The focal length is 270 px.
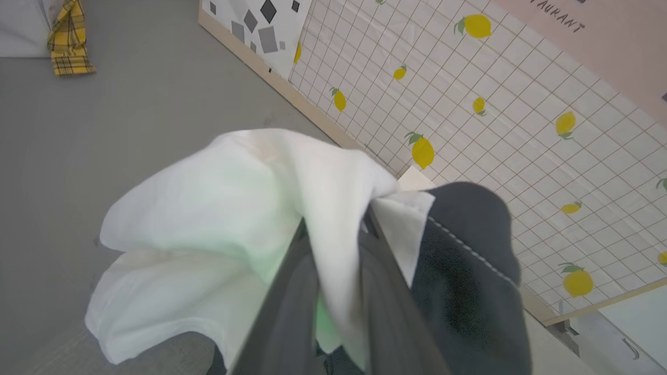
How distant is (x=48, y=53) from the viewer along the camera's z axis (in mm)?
726

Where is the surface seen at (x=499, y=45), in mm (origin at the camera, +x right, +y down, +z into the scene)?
(394, -336, 618)

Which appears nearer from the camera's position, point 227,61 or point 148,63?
point 148,63

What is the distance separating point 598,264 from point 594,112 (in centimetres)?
42.6

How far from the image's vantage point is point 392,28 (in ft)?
2.396

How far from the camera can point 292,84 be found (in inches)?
39.87

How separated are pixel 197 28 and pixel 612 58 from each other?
4.659 feet

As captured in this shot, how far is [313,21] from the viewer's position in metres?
0.845

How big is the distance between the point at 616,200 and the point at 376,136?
2.117 feet

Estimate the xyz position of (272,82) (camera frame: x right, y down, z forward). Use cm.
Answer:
(-24.6, -42.5, 106.6)

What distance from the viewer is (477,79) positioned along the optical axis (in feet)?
2.219

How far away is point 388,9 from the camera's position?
711 mm

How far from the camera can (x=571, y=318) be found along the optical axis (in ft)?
2.697

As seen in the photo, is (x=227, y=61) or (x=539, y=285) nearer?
(x=539, y=285)

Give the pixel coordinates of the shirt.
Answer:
(197, 212)

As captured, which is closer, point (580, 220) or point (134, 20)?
point (580, 220)

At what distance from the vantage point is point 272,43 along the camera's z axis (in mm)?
974

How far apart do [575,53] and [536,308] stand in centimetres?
77.0
